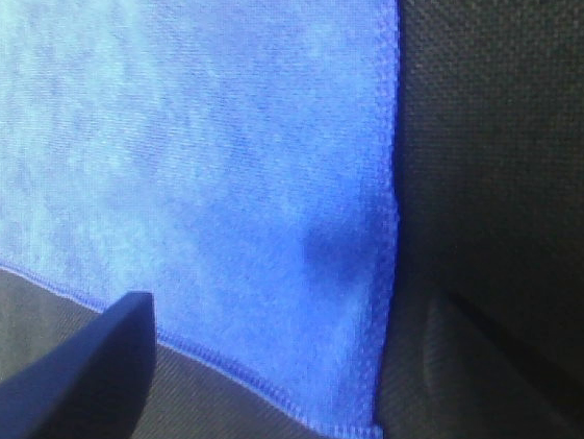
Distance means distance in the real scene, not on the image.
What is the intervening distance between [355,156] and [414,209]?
2.1 cm

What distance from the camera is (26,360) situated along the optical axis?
279mm

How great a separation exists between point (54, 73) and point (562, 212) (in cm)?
19.0

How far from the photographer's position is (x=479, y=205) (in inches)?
4.90

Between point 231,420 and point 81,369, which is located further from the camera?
point 231,420

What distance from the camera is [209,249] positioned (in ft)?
0.585

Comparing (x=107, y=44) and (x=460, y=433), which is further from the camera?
(x=107, y=44)

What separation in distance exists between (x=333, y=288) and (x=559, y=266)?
0.195 ft

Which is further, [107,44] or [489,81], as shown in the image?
[107,44]

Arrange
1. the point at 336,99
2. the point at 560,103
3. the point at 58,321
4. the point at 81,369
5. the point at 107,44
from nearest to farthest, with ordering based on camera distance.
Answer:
the point at 81,369
the point at 560,103
the point at 336,99
the point at 107,44
the point at 58,321

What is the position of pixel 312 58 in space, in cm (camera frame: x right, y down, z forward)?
(0.6, -4.4, 14.1)

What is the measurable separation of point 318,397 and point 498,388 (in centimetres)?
8.2

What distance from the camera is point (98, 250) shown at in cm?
21.6

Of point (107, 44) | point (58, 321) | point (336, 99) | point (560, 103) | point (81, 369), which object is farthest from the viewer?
point (58, 321)

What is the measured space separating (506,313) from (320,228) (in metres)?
0.053

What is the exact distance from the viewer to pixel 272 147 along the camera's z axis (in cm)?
15.5

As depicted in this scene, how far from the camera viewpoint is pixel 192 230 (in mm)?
182

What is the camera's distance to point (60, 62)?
0.674 feet

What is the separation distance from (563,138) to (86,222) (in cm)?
17.8

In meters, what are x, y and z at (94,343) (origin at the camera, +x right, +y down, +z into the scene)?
(-0.034, 0.021, 0.092)

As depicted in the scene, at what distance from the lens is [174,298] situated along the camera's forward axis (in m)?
0.194

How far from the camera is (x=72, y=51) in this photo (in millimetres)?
200

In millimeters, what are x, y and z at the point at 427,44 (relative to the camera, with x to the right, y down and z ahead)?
(32, -42, 124)
